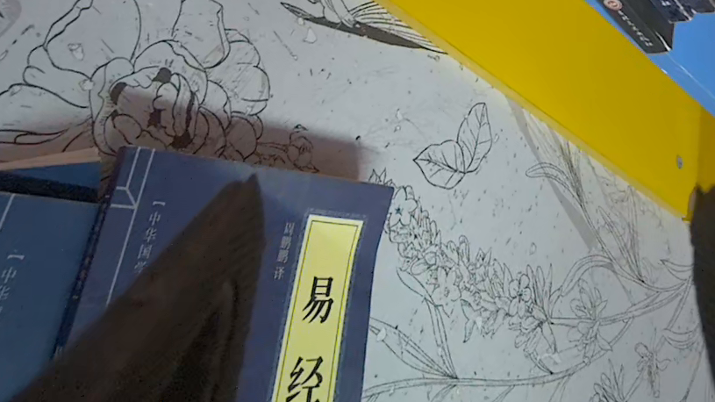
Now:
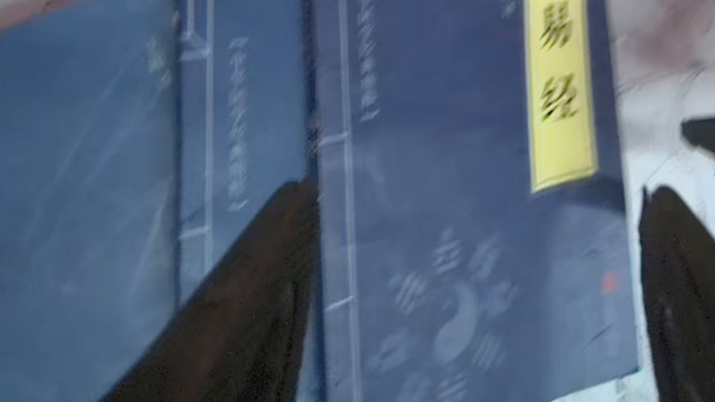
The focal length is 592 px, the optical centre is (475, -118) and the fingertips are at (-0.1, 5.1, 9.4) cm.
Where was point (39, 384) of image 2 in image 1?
out of view
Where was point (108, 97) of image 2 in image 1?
out of view
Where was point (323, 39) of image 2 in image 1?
[97, 267]
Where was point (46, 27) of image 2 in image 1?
out of view
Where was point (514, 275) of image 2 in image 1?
out of view
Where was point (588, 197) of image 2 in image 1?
out of view
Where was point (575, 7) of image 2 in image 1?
[339, 286]
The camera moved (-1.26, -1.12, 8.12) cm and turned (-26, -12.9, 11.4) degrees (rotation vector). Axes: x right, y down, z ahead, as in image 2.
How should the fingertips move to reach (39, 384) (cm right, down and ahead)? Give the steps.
Match in image 1: out of view, so can't triangulate
Depth ≈ 17.4 cm
Right of the camera ≈ -12.8 cm
Down from the camera ≈ 13.9 cm
From the fingertips = (right, down, depth) - fingertips = (-12.8, 13.9, 17.4) - (-0.1, 5.1, 9.4) = (-12.7, 8.8, 8.0) cm
Between the fingers? no
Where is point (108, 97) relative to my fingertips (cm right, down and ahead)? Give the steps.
Match in image 1: out of view, so can't triangulate
Depth ≈ 18.3 cm
Right of the camera ≈ -11.3 cm
Down from the camera ≈ 6.2 cm
From the fingertips = (right, down, depth) - fingertips = (-11.3, 6.2, 18.3) - (-0.1, 5.1, 9.4) = (-11.2, 1.1, 8.9) cm
Between the fingers? no
